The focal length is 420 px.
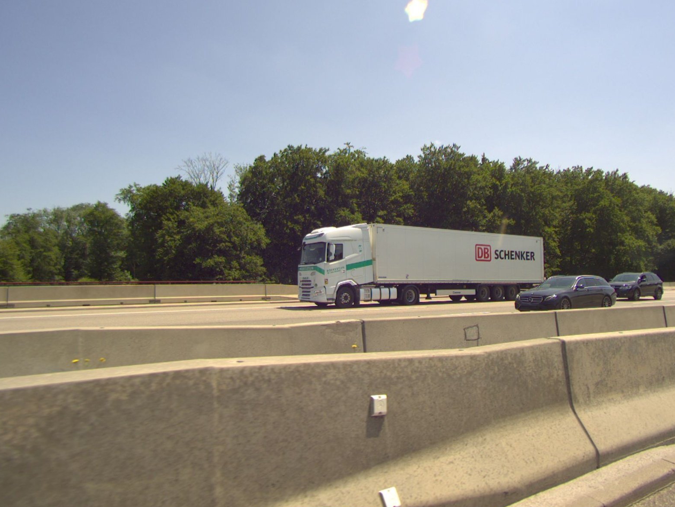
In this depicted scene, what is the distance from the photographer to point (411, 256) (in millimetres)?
22307

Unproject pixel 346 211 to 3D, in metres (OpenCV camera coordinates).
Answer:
(1.24, -5.58, 59.09)

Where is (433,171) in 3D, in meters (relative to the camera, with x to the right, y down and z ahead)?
(16.15, -13.15, 71.74)

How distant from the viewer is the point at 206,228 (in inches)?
1878

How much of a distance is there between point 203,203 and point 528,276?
1645 inches

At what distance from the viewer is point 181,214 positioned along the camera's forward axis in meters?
48.5

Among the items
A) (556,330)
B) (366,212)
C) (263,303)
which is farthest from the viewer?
(366,212)

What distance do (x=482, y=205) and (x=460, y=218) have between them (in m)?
6.50

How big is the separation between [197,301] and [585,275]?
77048 mm

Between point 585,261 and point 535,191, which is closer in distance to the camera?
point 535,191

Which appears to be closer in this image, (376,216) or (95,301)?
(95,301)

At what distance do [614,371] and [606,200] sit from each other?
86.8 meters

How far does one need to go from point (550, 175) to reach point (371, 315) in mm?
69563

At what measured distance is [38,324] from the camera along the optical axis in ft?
42.7

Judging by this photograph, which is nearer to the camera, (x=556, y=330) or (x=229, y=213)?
(x=556, y=330)

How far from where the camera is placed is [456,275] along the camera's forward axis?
24051 millimetres

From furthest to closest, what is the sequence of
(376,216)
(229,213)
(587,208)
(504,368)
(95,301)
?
1. (587,208)
2. (376,216)
3. (229,213)
4. (95,301)
5. (504,368)

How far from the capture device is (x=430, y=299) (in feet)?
75.2

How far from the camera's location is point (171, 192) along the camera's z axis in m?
56.2

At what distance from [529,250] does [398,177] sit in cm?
4825

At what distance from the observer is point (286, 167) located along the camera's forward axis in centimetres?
6322

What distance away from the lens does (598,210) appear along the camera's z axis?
7722cm

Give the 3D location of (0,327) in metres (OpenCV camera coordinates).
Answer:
(-9.96, 2.10, 12.40)
